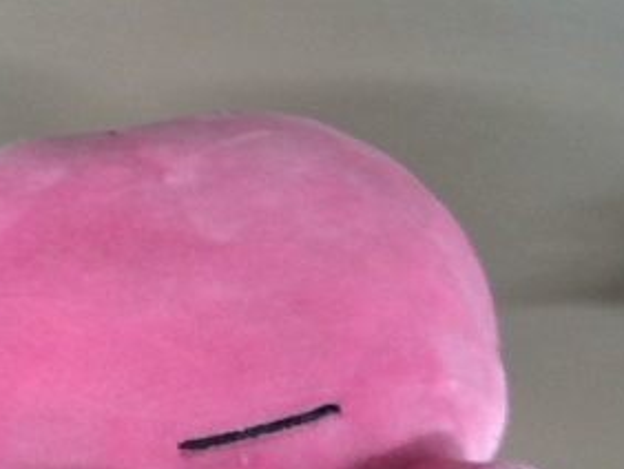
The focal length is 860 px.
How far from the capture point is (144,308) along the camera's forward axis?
0.182 meters

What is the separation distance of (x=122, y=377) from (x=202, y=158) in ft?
0.191

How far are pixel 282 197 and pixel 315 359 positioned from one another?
41mm

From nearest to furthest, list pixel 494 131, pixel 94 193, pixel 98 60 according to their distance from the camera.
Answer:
pixel 94 193
pixel 98 60
pixel 494 131

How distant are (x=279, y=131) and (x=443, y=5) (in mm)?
268

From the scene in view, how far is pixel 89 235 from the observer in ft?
0.629

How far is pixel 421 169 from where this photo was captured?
487 millimetres

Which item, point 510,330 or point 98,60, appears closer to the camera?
point 98,60

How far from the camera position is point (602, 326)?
548 millimetres

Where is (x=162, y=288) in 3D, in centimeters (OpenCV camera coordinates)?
(-3.3, 1.2, 18.5)

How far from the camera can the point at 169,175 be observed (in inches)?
7.96

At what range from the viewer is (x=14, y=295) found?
18.2 cm

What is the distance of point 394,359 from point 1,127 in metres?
0.309

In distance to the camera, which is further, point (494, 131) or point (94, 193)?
point (494, 131)

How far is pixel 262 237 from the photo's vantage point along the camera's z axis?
0.198 metres

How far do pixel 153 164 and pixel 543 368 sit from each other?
40.5cm

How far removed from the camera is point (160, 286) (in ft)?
0.609

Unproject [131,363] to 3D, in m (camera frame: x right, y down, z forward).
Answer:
(-0.038, 0.027, 0.177)

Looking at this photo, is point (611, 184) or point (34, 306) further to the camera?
point (611, 184)

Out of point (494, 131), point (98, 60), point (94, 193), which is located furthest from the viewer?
point (494, 131)

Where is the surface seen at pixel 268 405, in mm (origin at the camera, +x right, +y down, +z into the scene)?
(-9, 36, 178)

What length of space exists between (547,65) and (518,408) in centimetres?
21.3

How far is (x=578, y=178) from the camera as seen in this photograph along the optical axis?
0.509 metres
